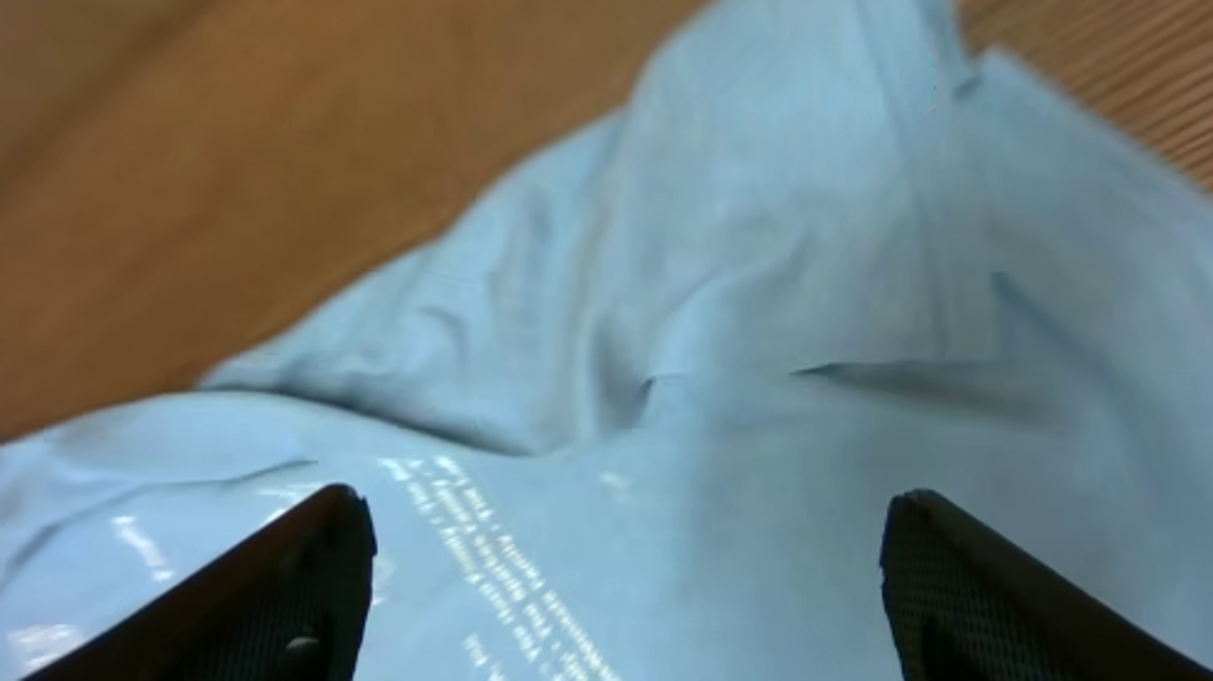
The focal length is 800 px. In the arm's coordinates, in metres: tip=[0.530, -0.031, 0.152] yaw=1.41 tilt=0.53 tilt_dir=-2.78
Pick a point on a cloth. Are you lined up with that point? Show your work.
Cloth: at (846, 282)
Spot straight below the gripper: (772, 363)
Gap right in the picture ≈ 0.022 m
Gap up in the picture ≈ 0.026 m
Picture right, in the arm's axes = (cos(yaw), sin(yaw)) = (cos(1.41), sin(1.41)) = (0.160, 0.987)
Picture up, in the arm's axes = (-sin(yaw), cos(yaw)) = (-0.987, 0.160)
Move = gap right × picture right + gap up × picture up = 0.022 × (0.160, 0.987) + 0.026 × (-0.987, 0.160) = (-0.022, 0.026) m
New position = tip + move = (0.530, -0.031) + (-0.022, 0.026) = (0.508, -0.005) m
Distance to move = √((-0.022)² + 0.026²) = 0.034 m
Lined up (within 0.02 m)? 0.034 ≥ 0.02, so no
